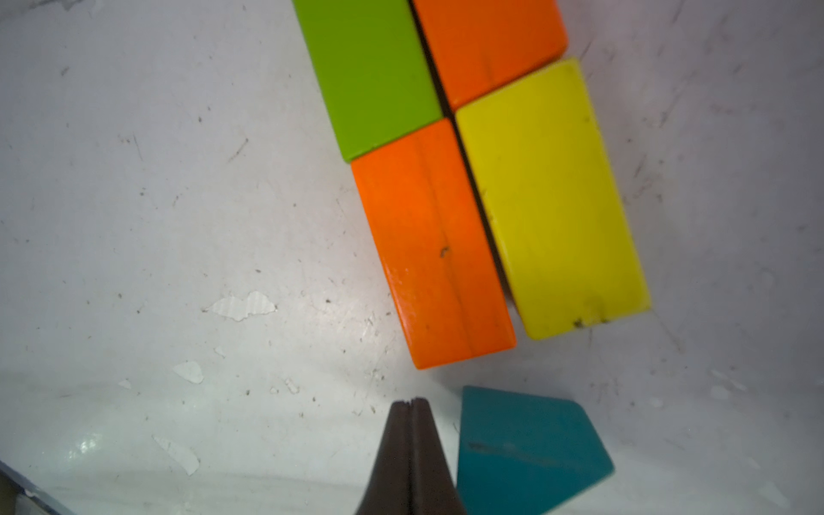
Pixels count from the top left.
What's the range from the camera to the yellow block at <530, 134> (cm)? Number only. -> 7.0
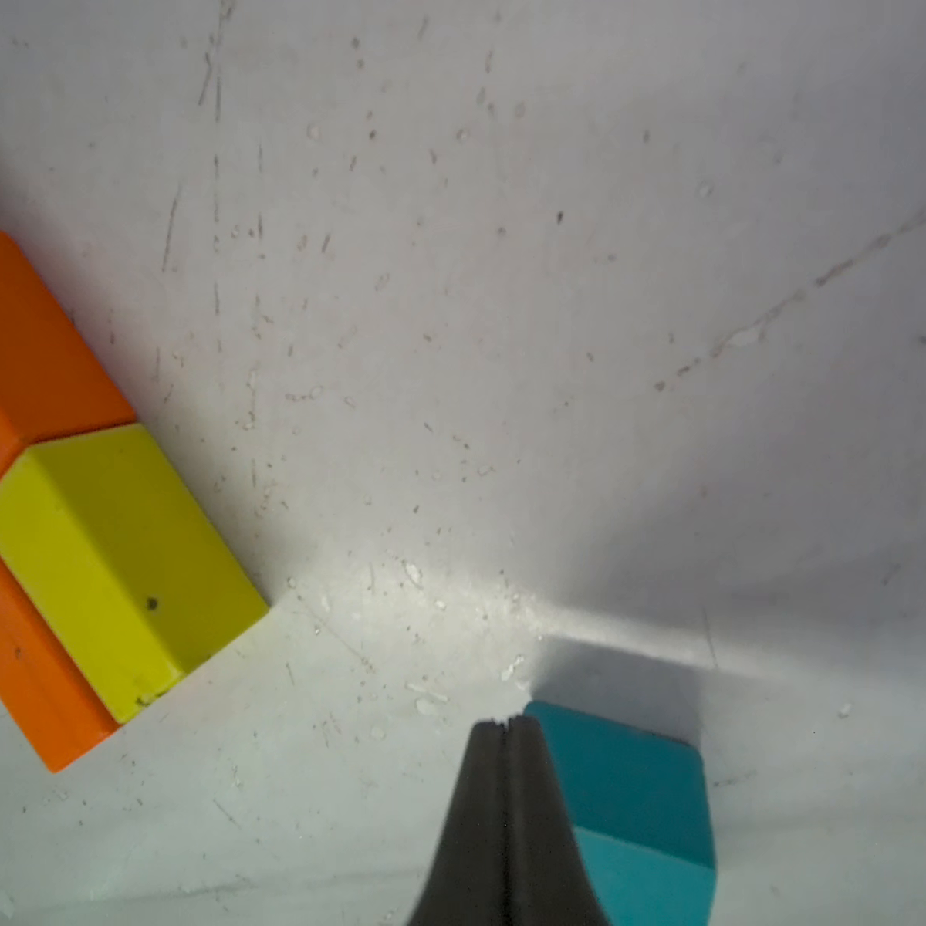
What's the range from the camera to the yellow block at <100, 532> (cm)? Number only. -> 11.8
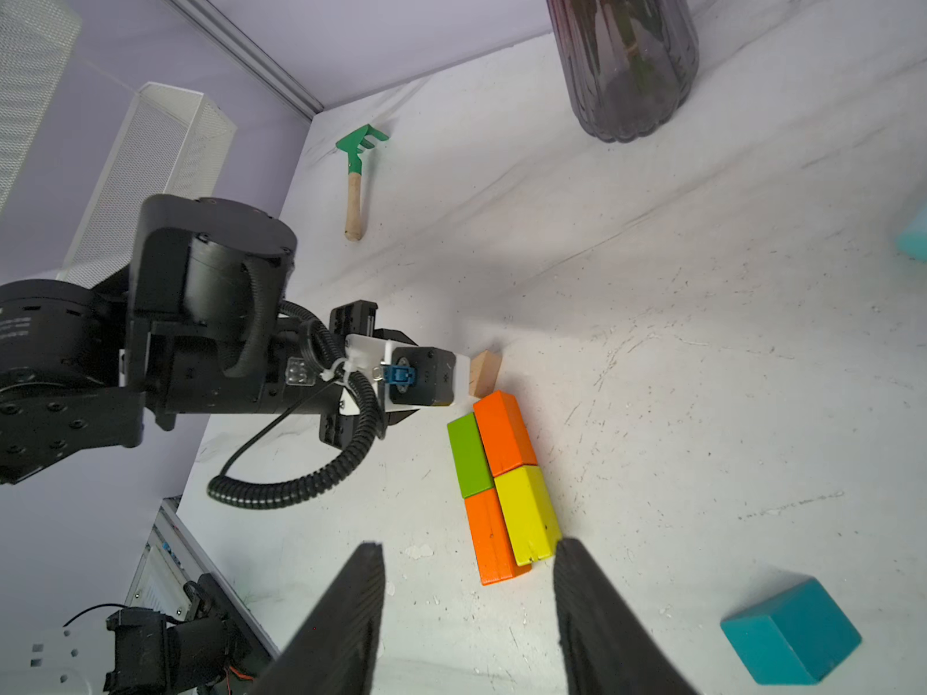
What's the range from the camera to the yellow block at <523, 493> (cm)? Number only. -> 29.4
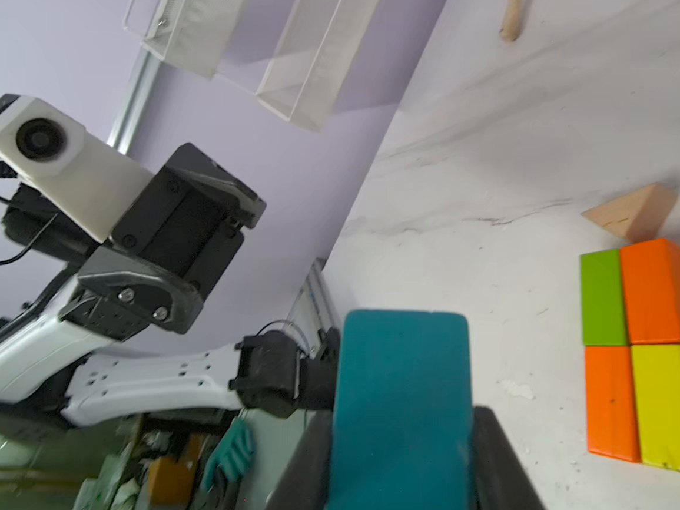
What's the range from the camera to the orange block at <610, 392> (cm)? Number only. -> 24.6
